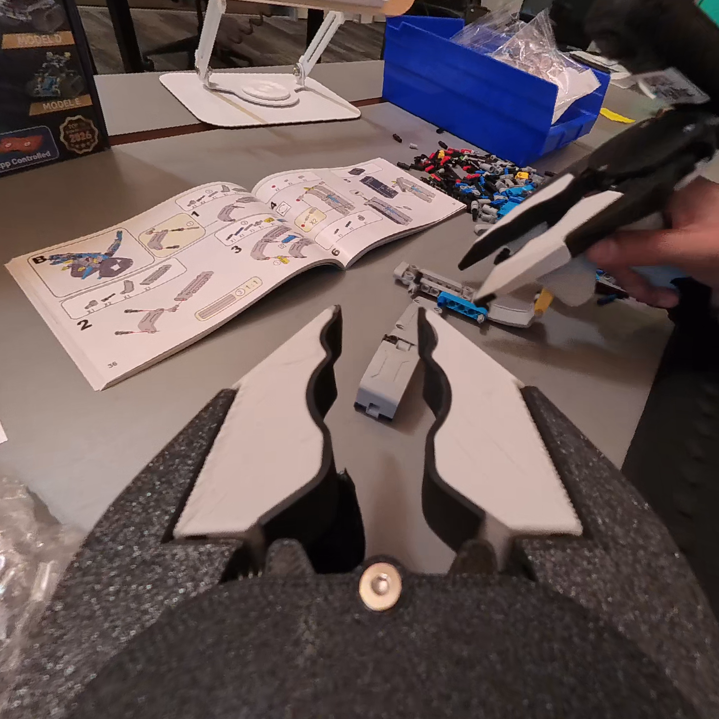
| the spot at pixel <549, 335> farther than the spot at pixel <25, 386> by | 0.08 metres |
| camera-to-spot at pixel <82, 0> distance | 2.71 metres |
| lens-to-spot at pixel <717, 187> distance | 0.21 metres |
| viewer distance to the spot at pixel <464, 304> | 0.27 metres |
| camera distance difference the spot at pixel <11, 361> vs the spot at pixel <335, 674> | 0.17 metres |
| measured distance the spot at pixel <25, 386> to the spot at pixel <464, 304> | 0.27 metres |
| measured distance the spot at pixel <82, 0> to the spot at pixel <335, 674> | 4.21 metres |
